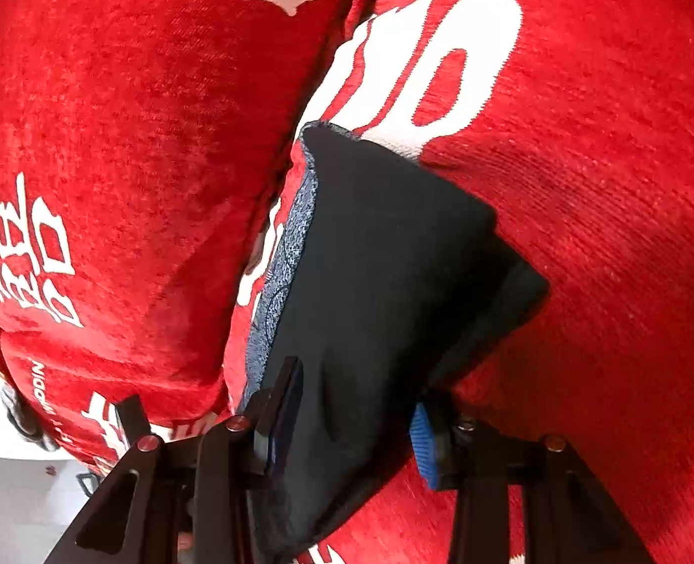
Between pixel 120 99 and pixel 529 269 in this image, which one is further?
pixel 120 99

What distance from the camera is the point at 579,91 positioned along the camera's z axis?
0.061 metres

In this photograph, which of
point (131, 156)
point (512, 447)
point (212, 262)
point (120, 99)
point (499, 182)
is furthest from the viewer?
point (212, 262)

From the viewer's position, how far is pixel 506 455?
63 mm

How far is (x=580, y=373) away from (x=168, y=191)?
286 mm

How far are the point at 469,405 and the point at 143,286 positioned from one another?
31.3cm

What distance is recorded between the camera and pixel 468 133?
0.321ft

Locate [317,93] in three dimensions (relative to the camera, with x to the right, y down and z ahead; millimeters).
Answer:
(-24, -149, 210)

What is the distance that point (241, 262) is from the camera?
32.5cm

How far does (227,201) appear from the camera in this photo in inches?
10.13

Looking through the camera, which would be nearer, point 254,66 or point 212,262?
point 254,66

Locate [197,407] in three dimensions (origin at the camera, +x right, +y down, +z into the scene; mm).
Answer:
(-262, 218, 461)

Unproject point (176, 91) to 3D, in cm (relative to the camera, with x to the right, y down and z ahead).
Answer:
(-12.6, -14.2, 16.9)

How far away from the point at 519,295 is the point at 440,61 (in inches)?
4.34

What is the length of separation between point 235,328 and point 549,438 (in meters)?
0.355

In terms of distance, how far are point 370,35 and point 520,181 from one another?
0.163 meters

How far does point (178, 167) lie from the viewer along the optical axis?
0.212 m

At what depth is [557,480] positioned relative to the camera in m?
0.048

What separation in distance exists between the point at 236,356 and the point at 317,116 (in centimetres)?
29.1

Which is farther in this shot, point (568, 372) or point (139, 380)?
point (139, 380)

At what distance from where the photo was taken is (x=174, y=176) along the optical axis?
0.215m

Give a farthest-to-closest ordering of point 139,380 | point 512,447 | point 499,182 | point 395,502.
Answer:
point 139,380, point 395,502, point 499,182, point 512,447

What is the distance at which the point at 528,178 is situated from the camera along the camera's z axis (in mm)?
80
